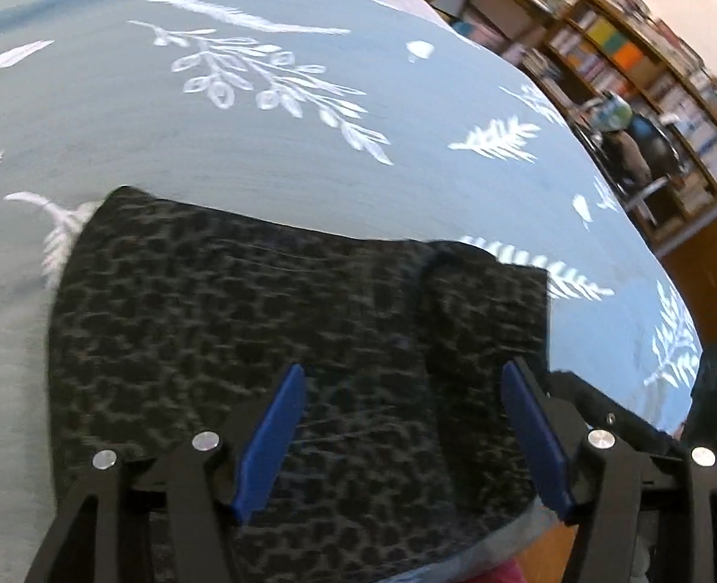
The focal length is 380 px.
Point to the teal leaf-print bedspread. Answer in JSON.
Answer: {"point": [104, 110]}
